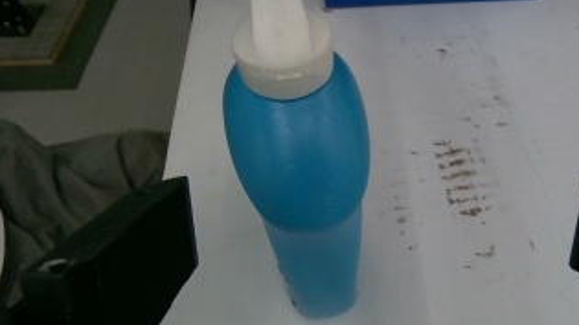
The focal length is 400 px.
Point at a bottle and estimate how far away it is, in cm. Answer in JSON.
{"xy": [295, 120], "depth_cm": 13.1}
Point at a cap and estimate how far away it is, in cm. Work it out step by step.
Location: (282, 37)
Edges: (234, 38), (329, 38)
Size in pixels = 329 − 234 = 95 px
Real size ≈ 3.0 cm
Depth = focal length × real size / size in pixels = 400 × 3.0 / 95 = 12.6 cm
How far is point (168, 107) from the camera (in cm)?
122.9
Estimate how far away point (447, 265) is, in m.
0.281
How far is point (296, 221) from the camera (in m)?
0.149
